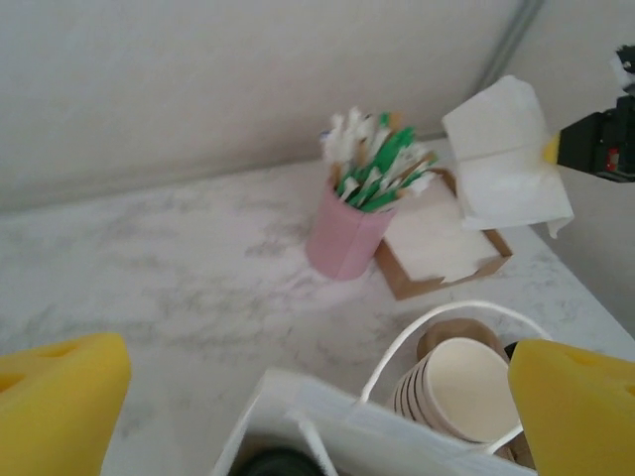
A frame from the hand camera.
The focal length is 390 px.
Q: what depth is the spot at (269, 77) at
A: 60.1cm.
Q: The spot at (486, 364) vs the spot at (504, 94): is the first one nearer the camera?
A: Yes.
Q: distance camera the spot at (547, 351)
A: 8.1cm.
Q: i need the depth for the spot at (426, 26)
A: 66.1cm.
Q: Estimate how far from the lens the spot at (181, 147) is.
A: 63.3cm.
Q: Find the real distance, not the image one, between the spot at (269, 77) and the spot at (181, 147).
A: 18.3cm.
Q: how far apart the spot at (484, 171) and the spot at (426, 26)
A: 35.7cm.
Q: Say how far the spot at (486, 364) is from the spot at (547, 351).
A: 30.8cm.
